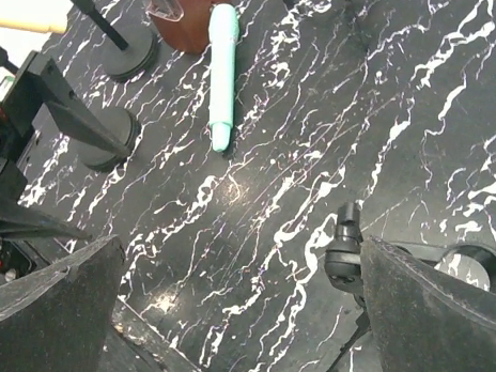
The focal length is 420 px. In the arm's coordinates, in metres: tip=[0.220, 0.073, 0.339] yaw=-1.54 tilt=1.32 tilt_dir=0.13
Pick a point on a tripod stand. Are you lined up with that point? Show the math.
Tripod stand: at (342, 262)
Going straight down, the gripper lands at: (361, 334)
Error right in the picture ≈ 0.027 m, ignoring height (the point only appears left of the landing spot because of the viewpoint)
Error up in the picture ≈ 0.005 m
Picture right, in the arm's axes = (cos(yaw), sin(yaw)) = (cos(-1.54), sin(-1.54)) = (0.031, -1.000)
Picture up, in the arm's axes = (-sin(yaw), cos(yaw)) = (1.000, 0.031)
Move = error right × picture right + error up × picture up = 0.027 × (0.031, -1.000) + 0.005 × (1.000, 0.031) = (0.006, -0.027) m
Goal = tip + move = (0.220, 0.073) + (0.006, -0.027) = (0.226, 0.046) m
Length of the move = √(0.006² + (-0.027)²) = 0.028 m
Lined up (within 0.02 m)? 0.028 ≥ 0.02, so no
